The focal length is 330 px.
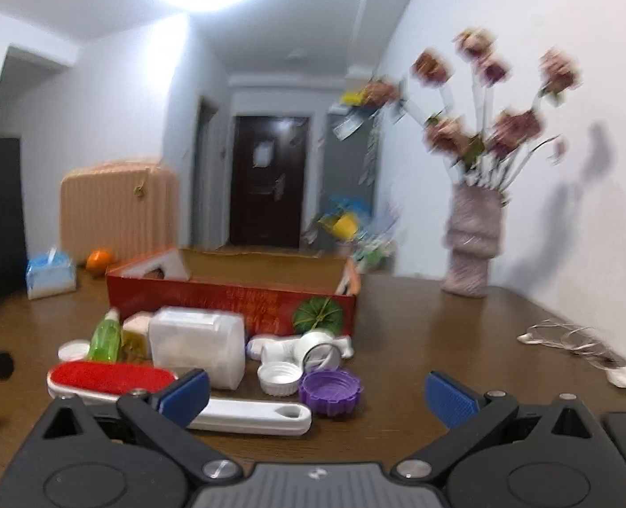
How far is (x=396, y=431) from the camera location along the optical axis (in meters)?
0.23

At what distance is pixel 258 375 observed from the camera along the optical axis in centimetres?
28.4

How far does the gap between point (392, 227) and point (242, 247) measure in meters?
3.14

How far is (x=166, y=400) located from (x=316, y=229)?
337.6 centimetres

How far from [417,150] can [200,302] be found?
5.943 ft

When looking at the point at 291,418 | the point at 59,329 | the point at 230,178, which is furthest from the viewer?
the point at 230,178

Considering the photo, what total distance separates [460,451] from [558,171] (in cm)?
80.1

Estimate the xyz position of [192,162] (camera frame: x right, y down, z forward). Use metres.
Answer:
(-1.380, -1.078, 3.544)

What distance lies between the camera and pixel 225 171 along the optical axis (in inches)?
191.04

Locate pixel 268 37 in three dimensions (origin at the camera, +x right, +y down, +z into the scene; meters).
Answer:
(-0.509, -2.504, 3.157)

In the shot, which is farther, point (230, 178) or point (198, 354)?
point (230, 178)

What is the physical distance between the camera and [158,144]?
266.4 centimetres

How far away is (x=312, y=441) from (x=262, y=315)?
0.18m

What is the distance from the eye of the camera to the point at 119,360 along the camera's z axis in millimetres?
302

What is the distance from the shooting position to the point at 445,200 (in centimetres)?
137.7

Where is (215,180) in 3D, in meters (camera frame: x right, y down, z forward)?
(-1.378, -1.061, 4.471)

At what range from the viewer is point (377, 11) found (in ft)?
7.26

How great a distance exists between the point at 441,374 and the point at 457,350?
302 mm

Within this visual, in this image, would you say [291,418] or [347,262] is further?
[347,262]

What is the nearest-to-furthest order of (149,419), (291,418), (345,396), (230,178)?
1. (149,419)
2. (291,418)
3. (345,396)
4. (230,178)

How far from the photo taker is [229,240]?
507.4 centimetres

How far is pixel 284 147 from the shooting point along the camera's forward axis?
15.971ft

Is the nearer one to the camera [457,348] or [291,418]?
[291,418]
